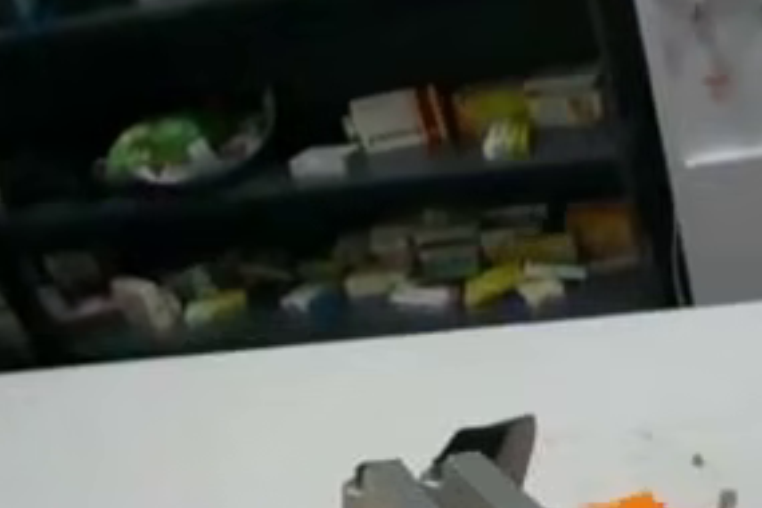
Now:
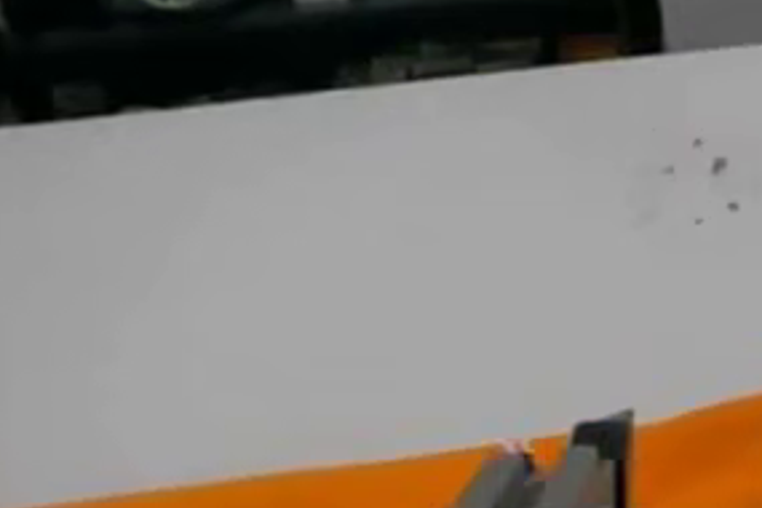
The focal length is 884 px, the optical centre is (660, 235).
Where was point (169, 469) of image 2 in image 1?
out of view
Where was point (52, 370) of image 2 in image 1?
out of view
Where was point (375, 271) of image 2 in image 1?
out of view
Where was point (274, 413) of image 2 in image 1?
out of view
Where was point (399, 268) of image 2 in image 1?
out of view
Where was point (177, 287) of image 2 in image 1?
out of view
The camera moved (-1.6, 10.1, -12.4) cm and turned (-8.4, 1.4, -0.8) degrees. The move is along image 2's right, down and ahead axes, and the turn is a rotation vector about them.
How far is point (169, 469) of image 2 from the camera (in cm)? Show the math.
Match in image 1: out of view, so can't triangulate
Depth by eye ≈ 39.4 cm
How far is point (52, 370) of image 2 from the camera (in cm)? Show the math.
Match in image 1: out of view, so can't triangulate
Depth by eye ≈ 46.4 cm
